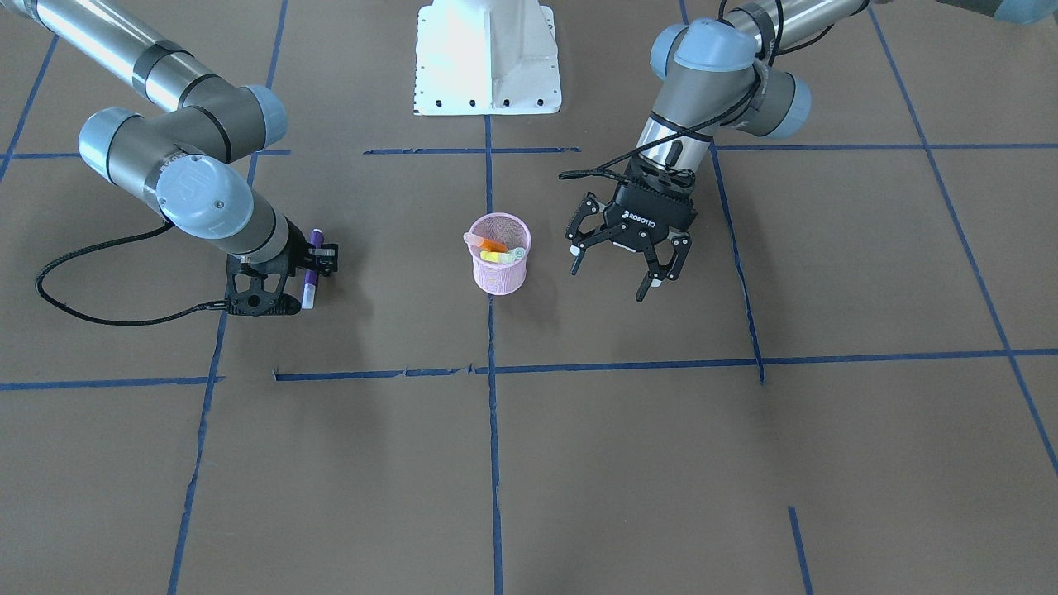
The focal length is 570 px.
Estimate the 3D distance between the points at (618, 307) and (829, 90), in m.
0.63
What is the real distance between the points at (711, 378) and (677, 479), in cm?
15.9
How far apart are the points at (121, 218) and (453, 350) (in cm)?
58.1
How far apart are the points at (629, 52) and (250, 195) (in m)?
0.80
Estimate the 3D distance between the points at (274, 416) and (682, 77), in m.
0.68
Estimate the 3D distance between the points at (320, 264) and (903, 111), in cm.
108.1
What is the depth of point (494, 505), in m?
0.76
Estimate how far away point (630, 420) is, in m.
0.81
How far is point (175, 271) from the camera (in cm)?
88.0
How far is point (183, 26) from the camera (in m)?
1.08
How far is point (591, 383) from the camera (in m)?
0.83
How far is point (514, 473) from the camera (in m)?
0.78
